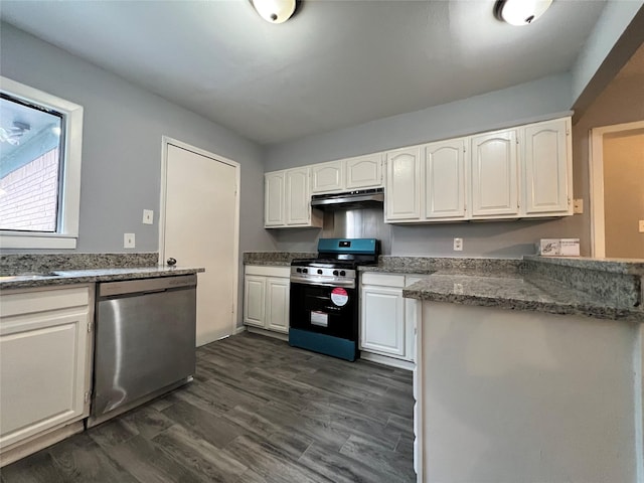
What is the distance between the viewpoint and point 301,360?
2418 mm

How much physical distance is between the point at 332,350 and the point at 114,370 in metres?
1.70

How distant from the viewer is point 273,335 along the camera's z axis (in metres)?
3.08

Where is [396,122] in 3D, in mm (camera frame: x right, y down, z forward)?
(814, -1295, 2770)

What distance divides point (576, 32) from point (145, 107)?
3315 millimetres

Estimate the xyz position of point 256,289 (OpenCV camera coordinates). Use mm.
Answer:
(-818, 593, 3164)

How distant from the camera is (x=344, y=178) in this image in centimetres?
295

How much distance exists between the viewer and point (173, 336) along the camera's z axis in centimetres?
185

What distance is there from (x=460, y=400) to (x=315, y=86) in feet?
8.00

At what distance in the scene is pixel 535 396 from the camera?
87cm

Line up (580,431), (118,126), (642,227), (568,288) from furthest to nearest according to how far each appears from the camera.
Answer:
(642,227)
(118,126)
(568,288)
(580,431)

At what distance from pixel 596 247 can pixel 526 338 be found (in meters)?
1.89

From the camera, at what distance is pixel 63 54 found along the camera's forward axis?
185 cm

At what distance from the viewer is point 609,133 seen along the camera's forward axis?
2.08 meters

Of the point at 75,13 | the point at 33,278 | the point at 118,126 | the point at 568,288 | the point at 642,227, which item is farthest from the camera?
the point at 642,227

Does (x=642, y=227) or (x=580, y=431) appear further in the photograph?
(x=642, y=227)

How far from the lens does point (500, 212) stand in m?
2.15

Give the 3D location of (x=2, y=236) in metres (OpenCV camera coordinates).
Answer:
(-1.95, -0.03, 1.56)

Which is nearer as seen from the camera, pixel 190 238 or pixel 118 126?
pixel 118 126

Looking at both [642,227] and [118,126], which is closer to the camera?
[118,126]

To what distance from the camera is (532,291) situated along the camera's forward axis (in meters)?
1.04

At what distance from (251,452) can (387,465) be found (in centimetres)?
70

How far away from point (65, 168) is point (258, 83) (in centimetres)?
160
